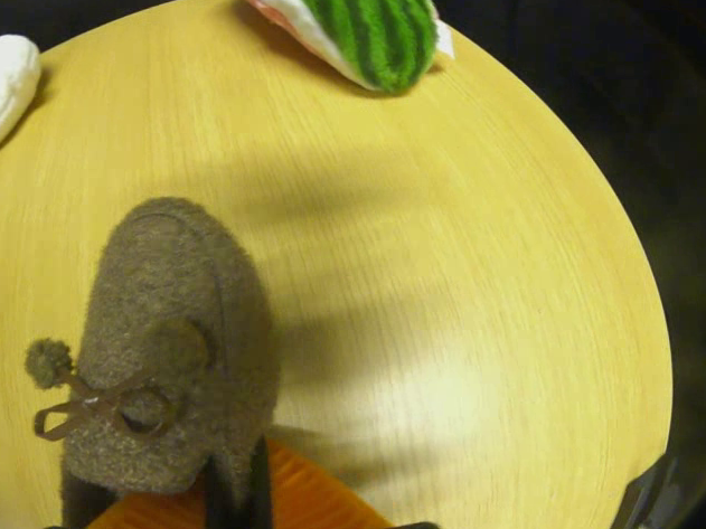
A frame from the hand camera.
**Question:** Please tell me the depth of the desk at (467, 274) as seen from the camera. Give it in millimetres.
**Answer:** 196 millimetres

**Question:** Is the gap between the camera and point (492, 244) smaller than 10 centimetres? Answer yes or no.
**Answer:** no

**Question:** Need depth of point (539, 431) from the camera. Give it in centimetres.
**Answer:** 17.0 centimetres

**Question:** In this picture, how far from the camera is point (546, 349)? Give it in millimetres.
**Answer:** 184 millimetres

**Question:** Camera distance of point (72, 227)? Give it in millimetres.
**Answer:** 197 millimetres

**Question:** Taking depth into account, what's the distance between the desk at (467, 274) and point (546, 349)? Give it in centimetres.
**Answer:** 6.9 centimetres

